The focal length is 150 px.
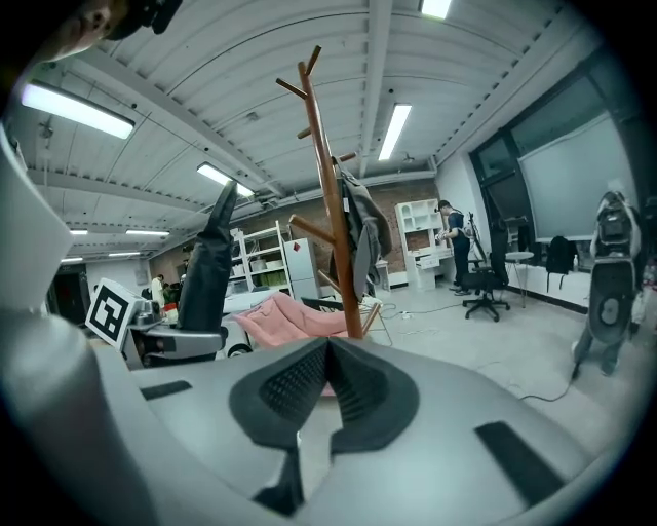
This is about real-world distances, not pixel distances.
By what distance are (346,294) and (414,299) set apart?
9.024ft

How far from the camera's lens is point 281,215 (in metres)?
3.627

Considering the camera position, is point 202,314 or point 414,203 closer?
point 202,314

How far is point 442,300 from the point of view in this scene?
7.075 ft

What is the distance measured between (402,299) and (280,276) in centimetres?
250.8

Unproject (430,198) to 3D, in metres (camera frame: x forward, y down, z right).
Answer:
(3.166, -1.476, 2.388)

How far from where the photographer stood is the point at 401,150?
2.484 meters

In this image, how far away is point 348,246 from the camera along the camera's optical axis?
0.291 m

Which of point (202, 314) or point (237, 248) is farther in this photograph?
point (237, 248)

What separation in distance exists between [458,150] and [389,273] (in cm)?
297.9

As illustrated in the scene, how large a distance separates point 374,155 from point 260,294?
3084 mm

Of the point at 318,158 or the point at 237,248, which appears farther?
the point at 237,248

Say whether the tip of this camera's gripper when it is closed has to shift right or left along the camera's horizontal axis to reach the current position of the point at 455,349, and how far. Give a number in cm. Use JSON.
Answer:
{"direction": "right", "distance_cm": 120.7}

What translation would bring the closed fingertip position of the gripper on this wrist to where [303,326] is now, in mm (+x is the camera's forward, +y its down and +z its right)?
(1122, 493, -216)

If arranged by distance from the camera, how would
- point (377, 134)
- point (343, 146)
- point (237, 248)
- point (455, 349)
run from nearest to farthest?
point (455, 349) < point (377, 134) < point (343, 146) < point (237, 248)

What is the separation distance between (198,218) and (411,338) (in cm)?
500.4

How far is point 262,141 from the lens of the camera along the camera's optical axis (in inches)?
69.53

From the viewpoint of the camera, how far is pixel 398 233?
10.945 feet

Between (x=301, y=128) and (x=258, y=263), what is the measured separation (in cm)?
264.8

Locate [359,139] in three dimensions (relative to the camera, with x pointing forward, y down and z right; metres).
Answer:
(2.118, -1.977, 0.482)

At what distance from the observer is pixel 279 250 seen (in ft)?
10.935

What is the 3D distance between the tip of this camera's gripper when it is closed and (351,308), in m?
0.198

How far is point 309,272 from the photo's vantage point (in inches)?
118.63

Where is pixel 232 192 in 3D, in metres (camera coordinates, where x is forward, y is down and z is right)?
(0.224, -0.115, -0.165)

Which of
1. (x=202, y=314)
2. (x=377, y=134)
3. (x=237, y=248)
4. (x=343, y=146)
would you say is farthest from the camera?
(x=237, y=248)

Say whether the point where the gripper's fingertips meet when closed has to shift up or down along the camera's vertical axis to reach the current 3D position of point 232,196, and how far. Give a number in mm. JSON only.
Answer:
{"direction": "up", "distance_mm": 161}

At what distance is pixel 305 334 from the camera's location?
119.4cm
